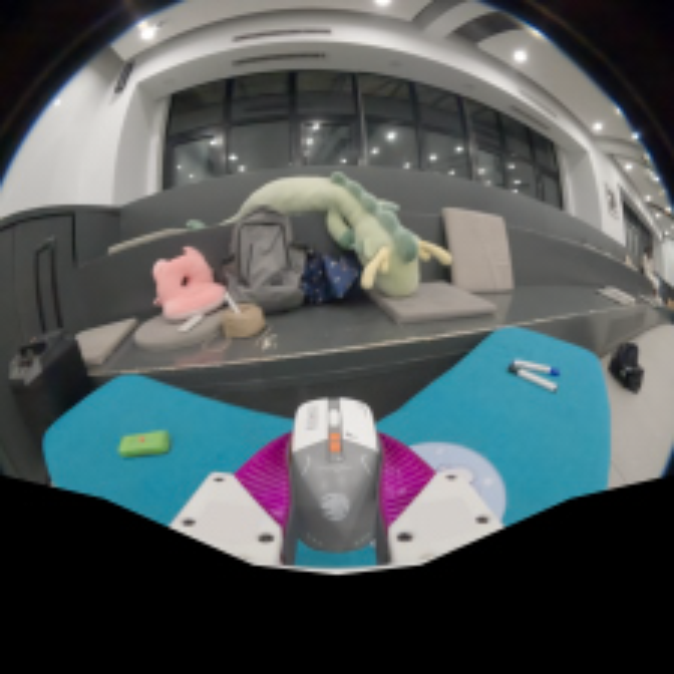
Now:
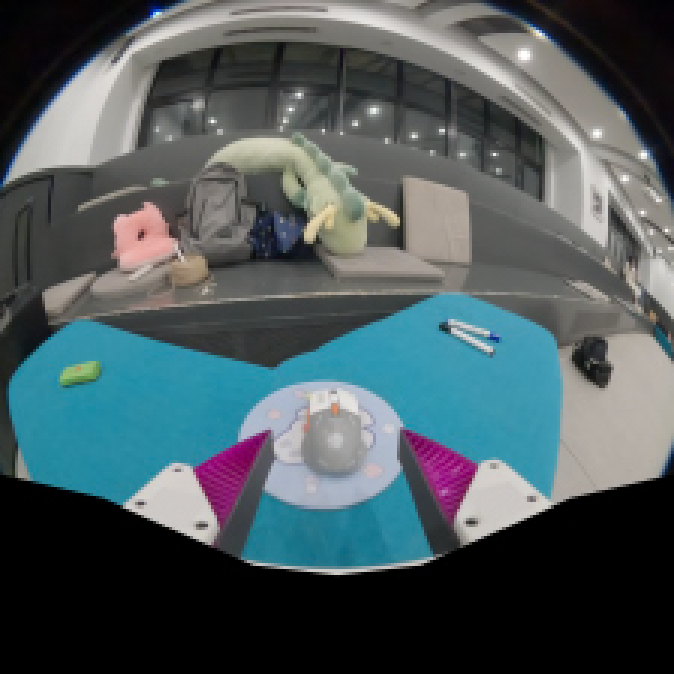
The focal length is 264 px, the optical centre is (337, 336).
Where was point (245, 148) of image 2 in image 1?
[284, 189]
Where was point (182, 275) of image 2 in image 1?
[238, 327]
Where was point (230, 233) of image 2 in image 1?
[281, 279]
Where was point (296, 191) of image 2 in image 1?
[343, 232]
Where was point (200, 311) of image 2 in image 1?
[266, 367]
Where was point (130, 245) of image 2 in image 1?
[174, 292]
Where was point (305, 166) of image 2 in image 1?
[350, 207]
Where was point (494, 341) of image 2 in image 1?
[555, 376]
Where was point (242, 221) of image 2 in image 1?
[292, 266]
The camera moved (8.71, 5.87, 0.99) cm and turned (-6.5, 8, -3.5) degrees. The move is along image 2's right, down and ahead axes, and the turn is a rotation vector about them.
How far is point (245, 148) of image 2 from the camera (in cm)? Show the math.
Match in image 1: (284, 189)
Lens distortion: too large to triangulate
Depth ≈ 97.0 cm
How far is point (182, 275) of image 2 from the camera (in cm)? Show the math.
Match in image 1: (238, 327)
Lens distortion: too large to triangulate
Depth ≈ 74.5 cm
